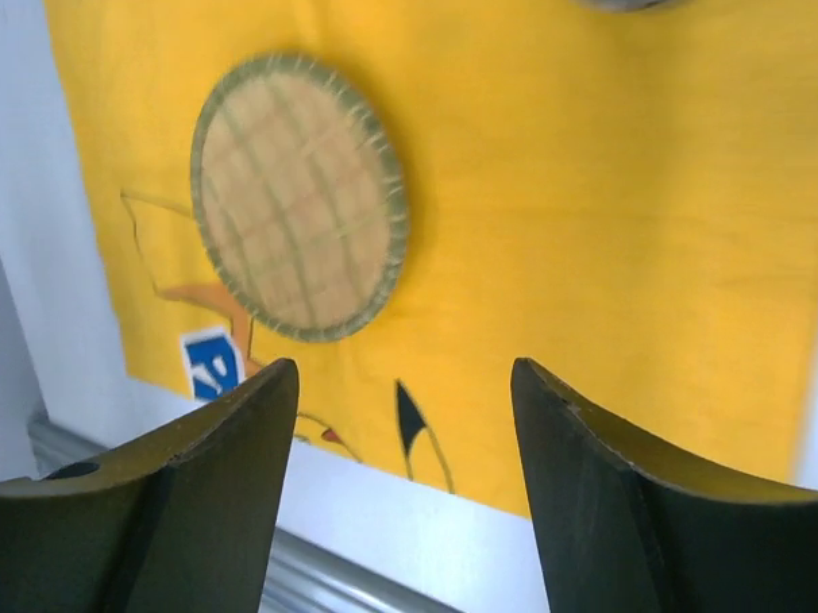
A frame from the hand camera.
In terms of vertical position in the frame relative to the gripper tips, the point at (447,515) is further down.
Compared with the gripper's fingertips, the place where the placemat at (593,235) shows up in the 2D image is higher.
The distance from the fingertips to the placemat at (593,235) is 14.6 cm.
